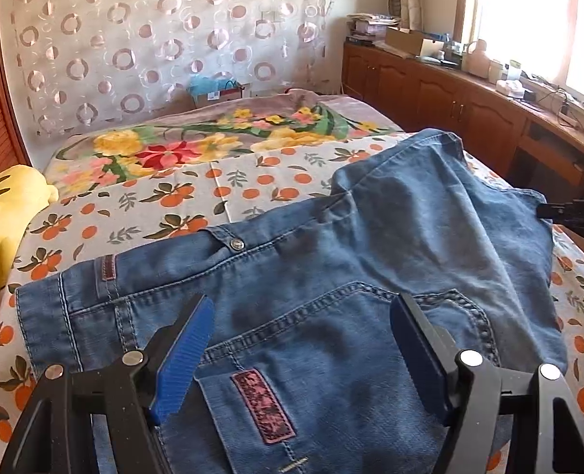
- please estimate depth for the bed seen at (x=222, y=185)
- 0.334 m
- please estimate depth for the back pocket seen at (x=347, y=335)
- 0.169 m
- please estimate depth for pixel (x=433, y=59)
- 1.362 m
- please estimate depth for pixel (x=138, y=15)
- 1.203 m
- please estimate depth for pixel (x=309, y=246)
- 0.215 m
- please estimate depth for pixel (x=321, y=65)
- 1.859 m
